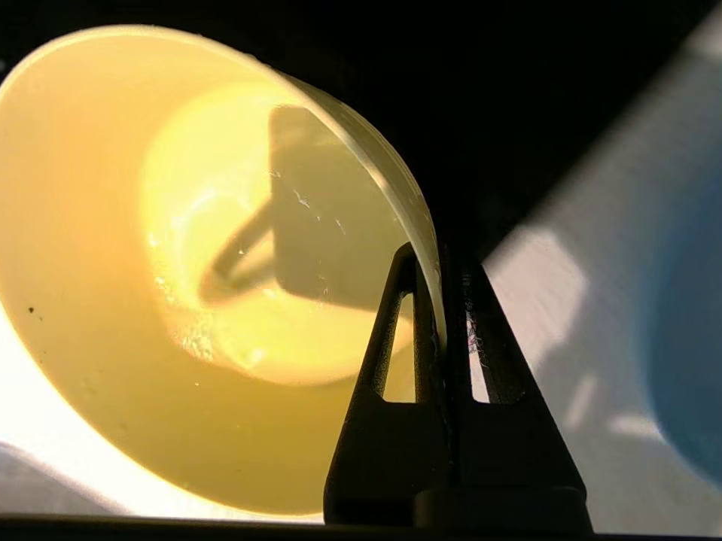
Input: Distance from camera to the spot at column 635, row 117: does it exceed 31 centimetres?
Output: nope
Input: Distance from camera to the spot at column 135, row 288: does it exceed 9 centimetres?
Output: yep
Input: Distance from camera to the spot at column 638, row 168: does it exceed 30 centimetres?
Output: nope
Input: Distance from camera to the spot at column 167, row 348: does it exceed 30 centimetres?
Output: nope
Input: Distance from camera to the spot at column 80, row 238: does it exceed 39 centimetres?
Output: nope
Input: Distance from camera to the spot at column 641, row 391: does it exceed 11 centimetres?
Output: yep
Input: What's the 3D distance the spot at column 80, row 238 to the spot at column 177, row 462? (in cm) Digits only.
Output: 8.1
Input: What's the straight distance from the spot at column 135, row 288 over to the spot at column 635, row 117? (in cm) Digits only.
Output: 19.6
